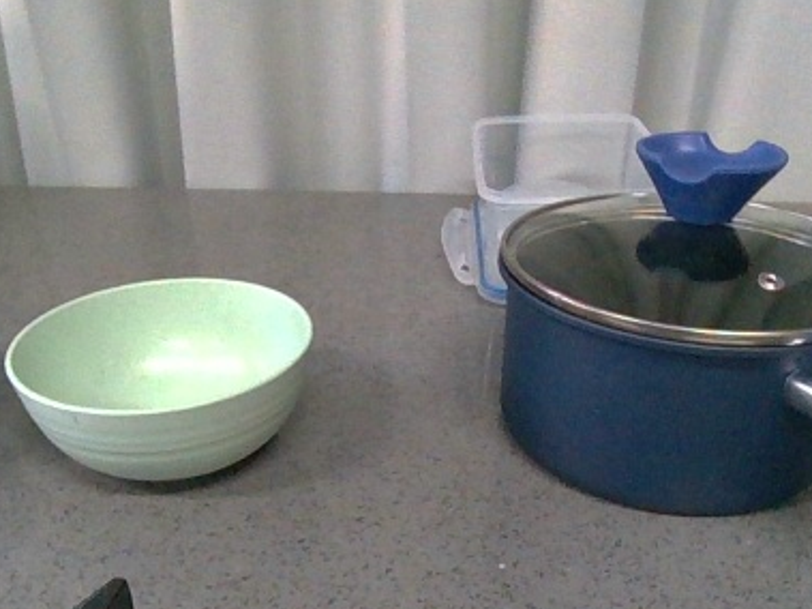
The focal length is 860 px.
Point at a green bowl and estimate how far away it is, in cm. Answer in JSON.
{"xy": [163, 378], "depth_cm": 43.9}
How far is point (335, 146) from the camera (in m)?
0.783
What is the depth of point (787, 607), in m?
0.319
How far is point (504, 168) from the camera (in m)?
0.744
